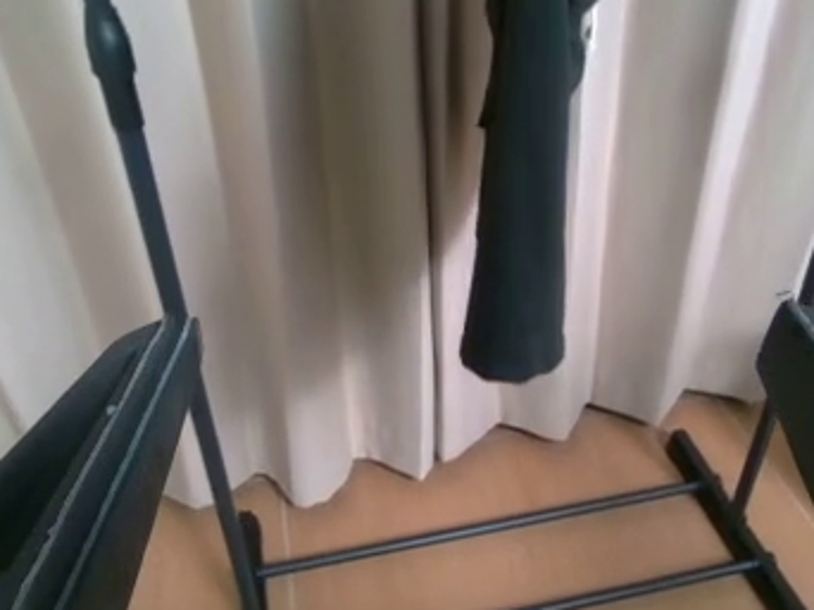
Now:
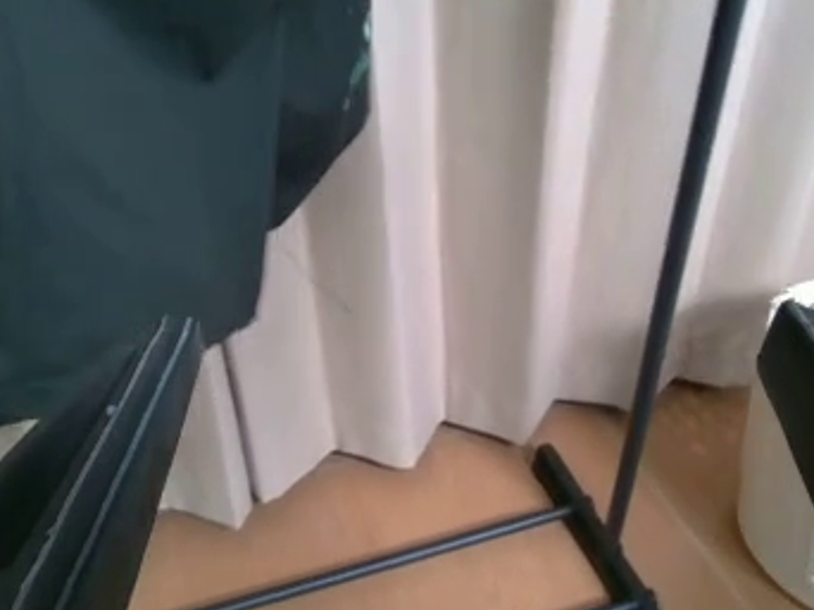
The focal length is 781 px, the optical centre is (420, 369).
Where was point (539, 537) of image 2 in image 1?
[671, 505]
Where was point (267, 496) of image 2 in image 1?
[446, 457]
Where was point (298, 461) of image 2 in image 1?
[473, 430]
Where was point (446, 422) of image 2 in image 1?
[591, 405]
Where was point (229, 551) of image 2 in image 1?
[413, 498]
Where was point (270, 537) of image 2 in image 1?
[446, 489]
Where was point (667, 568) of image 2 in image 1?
[785, 536]
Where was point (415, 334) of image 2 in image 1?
[579, 329]
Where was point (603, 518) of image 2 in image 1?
[730, 492]
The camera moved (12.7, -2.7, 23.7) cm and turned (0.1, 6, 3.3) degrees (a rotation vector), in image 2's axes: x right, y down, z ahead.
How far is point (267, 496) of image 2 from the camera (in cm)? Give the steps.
Same point in image 1: (446, 457)
Lens distortion: small
Corrected for the turn = (446, 457) rotated by (-0.1, -6, -3.3) degrees = (369, 459)
Parallax in x = 369 − 267 = 102 px
Pixels from centre = 369 − 420 = -51 px
Depth = (focal length × move right − pixels from centre × move ahead) ÷ parallax = (781 × 12.7 − (-51) × 23.7) ÷ 102 = (9918.7 − (-1208.7)) ÷ 102 = 11127.4 ÷ 102 = 109.1 cm
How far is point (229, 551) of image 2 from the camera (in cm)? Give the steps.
Same point in image 1: (413, 498)
Lens distortion: small
Corrected for the turn = (413, 498) rotated by (-0.1, -6, -3.3) degrees = (338, 503)
Parallax in x = 338 − 229 = 109 px
Pixels from centre = 338 − 420 = -82 px
Depth = (focal length × move right − pixels from centre × move ahead) ÷ parallax = (781 × 12.7 − (-82) × 23.7) ÷ 109 = (9918.7 − (-1943.4)) ÷ 109 = 11862.1 ÷ 109 = 108.8 cm
